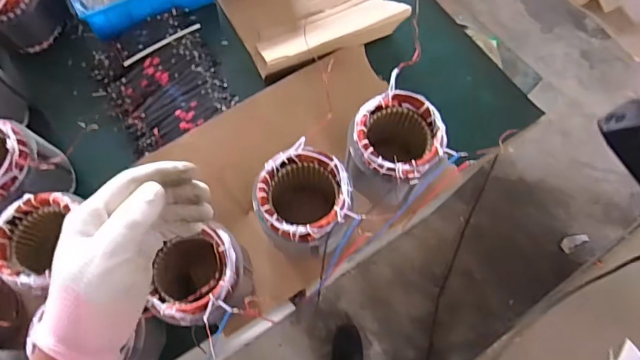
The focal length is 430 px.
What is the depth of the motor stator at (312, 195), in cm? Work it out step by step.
Edge pixels: (273, 156), (334, 245)
Actual size ~ 17.5 cm
Size in the image = sqrt((334 - 273)**2 + (245 - 156)**2) = 108 px
Distance from the camera = focal length * actual size / size in the image = 430 * 17.5 / 108 = 69.7 cm
